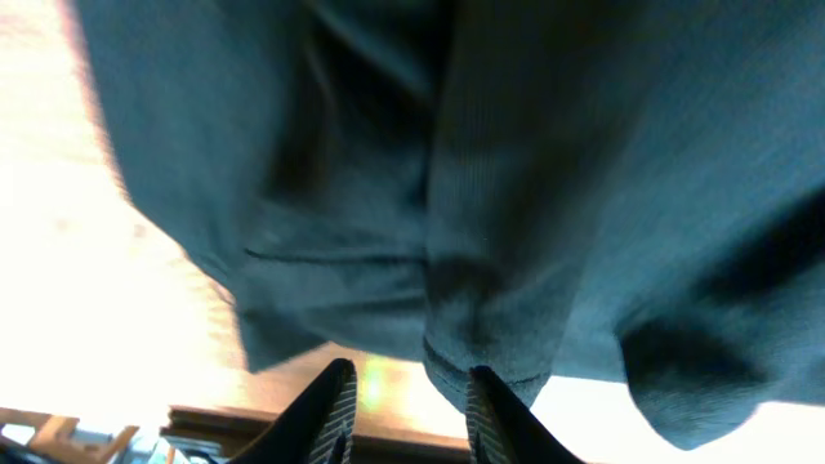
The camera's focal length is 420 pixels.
Question: Along the approach axis only, how far from the fingertips to the shirt at (542, 168)? Tell me briefly.
Answer: Looks like 27 mm.

Question: How much left-right adjustment before the fingers are lined up with the shirt at (542, 168)? Tell me briefly.
Answer: My estimate is 32 mm right.

Question: In the eye-in-hand camera, how far vertically is the shirt at (542, 168) from the gripper's approach line? Tell me briefly.
Answer: 42 mm up in the wrist view.

